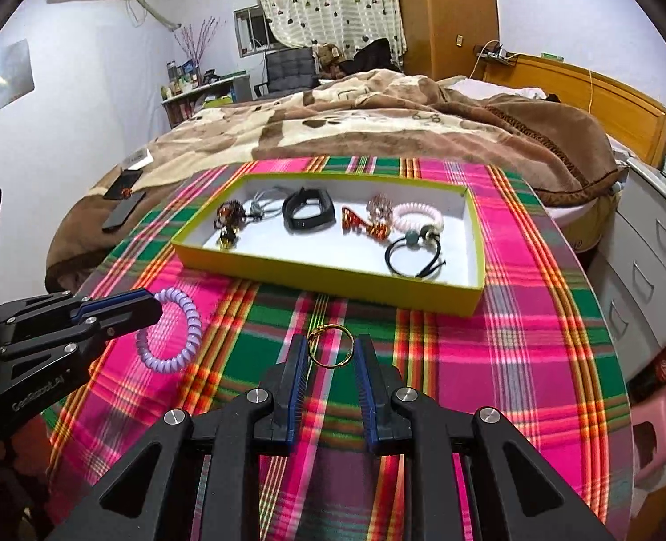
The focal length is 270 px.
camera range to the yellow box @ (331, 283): 20.3cm
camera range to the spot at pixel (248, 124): 86.6cm
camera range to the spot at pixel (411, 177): 35.5cm
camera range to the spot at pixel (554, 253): 22.4cm
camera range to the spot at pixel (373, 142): 63.3cm
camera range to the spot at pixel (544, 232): 24.9cm
